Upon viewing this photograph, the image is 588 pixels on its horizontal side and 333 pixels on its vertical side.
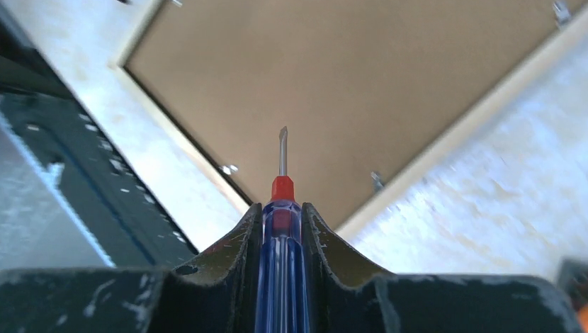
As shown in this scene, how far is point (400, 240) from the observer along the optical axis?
30.7cm

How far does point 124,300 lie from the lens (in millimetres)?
32

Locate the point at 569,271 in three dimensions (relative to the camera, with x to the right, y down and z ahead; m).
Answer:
(0.236, 0.090, 0.261)

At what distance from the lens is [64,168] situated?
0.423 metres

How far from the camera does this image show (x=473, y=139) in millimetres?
275

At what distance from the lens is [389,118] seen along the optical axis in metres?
0.287

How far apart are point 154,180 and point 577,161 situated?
17.19 inches

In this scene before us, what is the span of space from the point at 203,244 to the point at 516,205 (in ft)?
1.100

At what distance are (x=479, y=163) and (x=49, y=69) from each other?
542mm

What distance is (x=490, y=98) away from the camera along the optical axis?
251 mm

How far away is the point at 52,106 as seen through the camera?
1.368ft

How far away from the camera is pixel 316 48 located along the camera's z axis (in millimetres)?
300

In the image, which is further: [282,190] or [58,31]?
[58,31]

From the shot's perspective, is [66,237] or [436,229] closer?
[436,229]

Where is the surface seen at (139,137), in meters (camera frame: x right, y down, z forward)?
(-0.195, -0.036, 0.385)

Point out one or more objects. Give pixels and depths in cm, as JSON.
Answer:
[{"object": "screwdriver", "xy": [282, 207], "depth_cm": 14.2}]

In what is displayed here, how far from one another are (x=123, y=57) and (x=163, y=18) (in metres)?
0.067

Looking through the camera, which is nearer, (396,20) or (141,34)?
(396,20)
